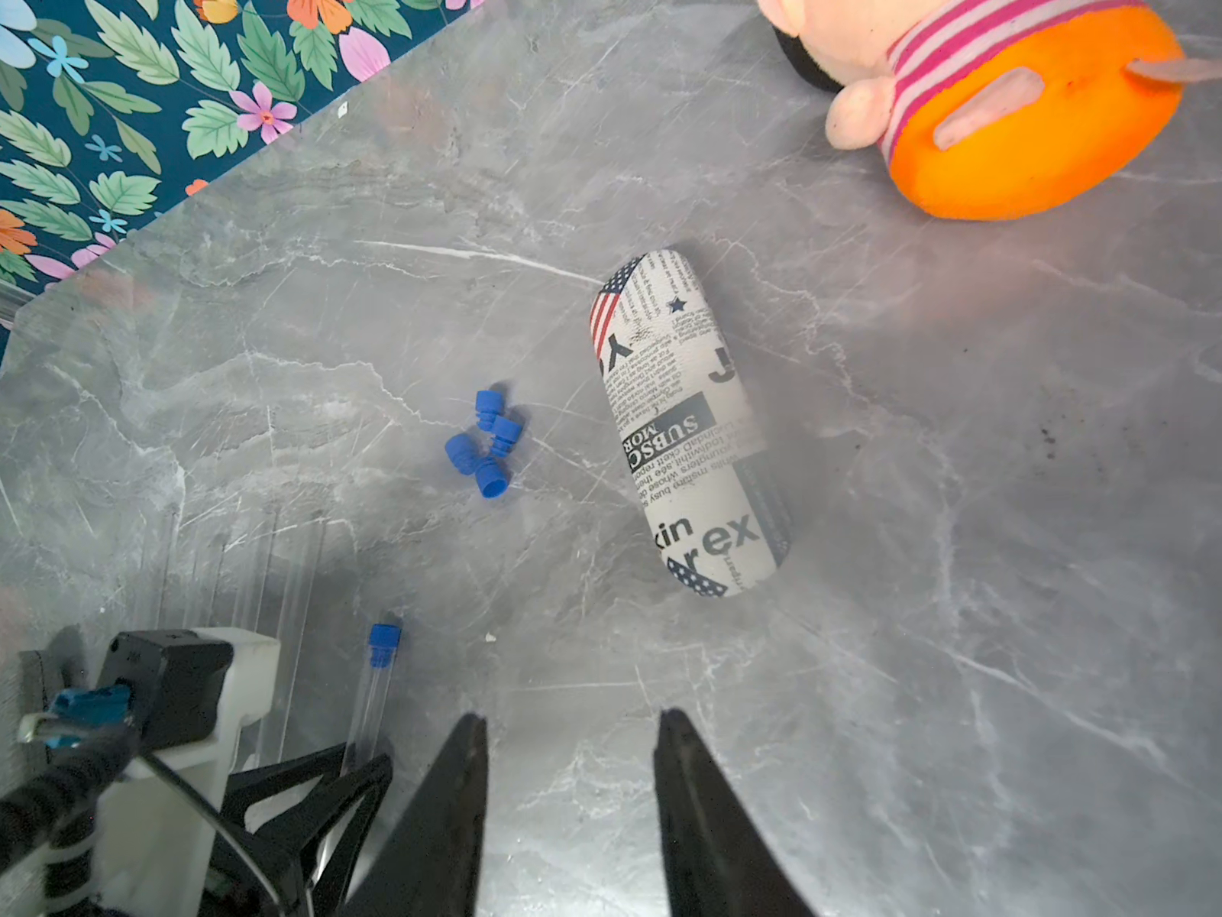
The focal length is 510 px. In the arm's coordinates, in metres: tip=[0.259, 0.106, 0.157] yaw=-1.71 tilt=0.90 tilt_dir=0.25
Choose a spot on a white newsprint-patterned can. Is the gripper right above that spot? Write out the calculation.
White newsprint-patterned can: pixel (686, 430)
Spot straight below the gripper: (704, 689)
Offset right in the image ≈ 0.008 m (as if seen from straight overhead; perspective puts the point's pixel left of the landing spot)
Offset up in the image ≈ 0.095 m
Image right, in the arm's axes = (cos(yaw), sin(yaw)) = (cos(-1.71), sin(-1.71)) = (-0.139, -0.990)
Image up, in the arm's axes = (-sin(yaw), cos(yaw)) = (0.990, -0.139)
Move = offset right · image right + offset up · image up = 0.008 · (-0.139, -0.990) + 0.095 · (0.990, -0.139) = (0.093, -0.021) m
Goal = tip + move = (0.259, 0.106) + (0.093, -0.021) = (0.352, 0.085) m
Length of the move = √(0.093² + (-0.021)²) = 0.095 m
Lined up (within 0.02 m)? 0.095 ≥ 0.02, so no
